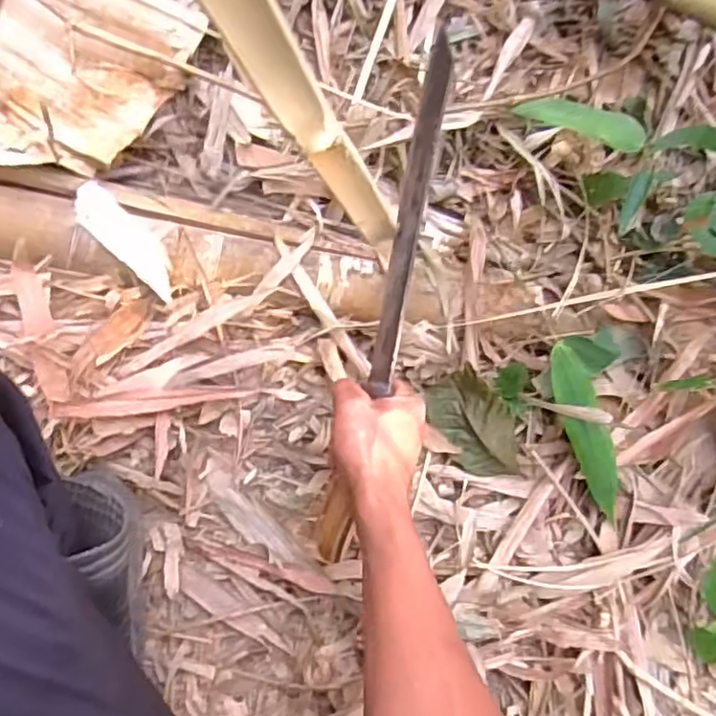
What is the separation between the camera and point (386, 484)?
46.1 cm

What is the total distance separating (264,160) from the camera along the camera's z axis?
2.146 ft

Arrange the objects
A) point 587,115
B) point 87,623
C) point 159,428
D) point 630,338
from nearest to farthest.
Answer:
1. point 87,623
2. point 159,428
3. point 587,115
4. point 630,338

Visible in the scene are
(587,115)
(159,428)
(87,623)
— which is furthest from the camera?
(587,115)

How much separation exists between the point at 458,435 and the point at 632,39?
53.9 centimetres

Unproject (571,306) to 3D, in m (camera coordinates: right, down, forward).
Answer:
(0.226, -0.054, 0.671)

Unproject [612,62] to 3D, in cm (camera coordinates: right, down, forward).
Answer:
(31.2, -36.2, 78.0)

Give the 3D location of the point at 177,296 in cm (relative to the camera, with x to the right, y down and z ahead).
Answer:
(-16.9, -5.8, 59.7)

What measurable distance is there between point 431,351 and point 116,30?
1.485 ft

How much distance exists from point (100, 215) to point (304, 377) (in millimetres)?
241

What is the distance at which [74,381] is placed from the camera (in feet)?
1.84

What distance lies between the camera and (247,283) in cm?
60.2

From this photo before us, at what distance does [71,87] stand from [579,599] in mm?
718

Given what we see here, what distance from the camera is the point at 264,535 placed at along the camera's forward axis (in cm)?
59.2

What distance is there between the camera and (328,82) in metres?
0.69

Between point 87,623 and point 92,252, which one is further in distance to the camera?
point 92,252

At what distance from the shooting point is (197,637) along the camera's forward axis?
1.924 ft

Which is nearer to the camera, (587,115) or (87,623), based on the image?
(87,623)

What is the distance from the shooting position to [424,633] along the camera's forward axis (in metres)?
0.39

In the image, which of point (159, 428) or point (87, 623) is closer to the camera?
point (87, 623)

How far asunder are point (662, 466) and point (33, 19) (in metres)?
0.80

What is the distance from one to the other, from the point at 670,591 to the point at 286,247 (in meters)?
0.56

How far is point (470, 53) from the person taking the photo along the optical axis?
739 mm
